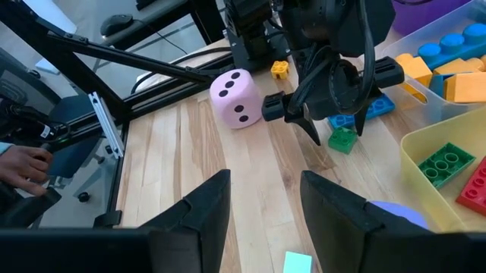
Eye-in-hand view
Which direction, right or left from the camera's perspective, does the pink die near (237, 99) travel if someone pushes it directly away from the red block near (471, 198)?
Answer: left
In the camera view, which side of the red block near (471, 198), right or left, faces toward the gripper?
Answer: left
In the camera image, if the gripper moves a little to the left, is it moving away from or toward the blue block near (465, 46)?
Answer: away from
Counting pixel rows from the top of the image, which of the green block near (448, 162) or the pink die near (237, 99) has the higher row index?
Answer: the green block
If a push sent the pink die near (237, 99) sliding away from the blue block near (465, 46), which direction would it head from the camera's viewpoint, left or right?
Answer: left
